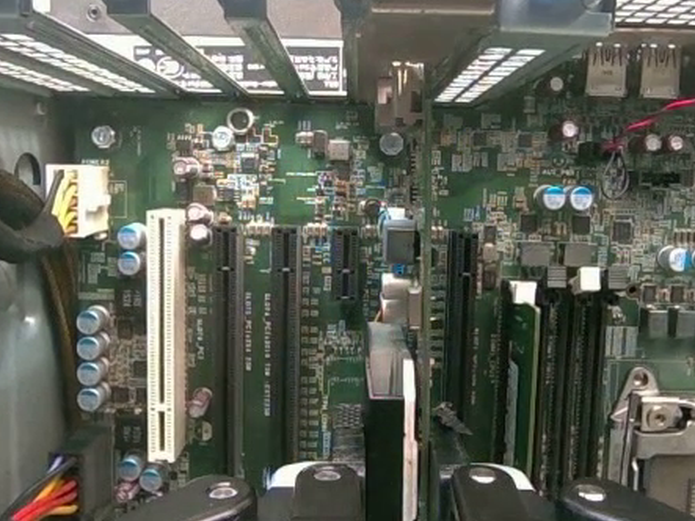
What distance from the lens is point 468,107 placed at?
0.21 m

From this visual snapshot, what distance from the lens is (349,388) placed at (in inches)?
8.85

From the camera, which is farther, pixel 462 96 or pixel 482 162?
pixel 482 162

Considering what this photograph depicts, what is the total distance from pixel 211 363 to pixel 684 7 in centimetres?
18.4

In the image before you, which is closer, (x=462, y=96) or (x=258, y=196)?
(x=462, y=96)

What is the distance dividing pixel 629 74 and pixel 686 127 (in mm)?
30

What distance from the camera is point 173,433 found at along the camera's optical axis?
0.21m

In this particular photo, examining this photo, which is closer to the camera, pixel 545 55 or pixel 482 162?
pixel 545 55

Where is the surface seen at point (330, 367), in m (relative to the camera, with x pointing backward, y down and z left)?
(-0.224, 0.038, 0.006)

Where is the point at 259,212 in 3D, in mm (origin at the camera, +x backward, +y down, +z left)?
(-217, -17, 31)

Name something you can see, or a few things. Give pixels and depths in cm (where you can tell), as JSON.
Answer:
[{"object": "thin dark gpu card", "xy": [391, 476]}, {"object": "green motherboard", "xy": [289, 185], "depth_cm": 21.6}]

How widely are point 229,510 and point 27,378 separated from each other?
14.0 cm

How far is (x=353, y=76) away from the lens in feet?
0.55

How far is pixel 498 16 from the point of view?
0.344ft

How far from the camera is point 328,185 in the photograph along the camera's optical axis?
0.22 m

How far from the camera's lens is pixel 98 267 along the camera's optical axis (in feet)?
0.72

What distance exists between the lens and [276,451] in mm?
226
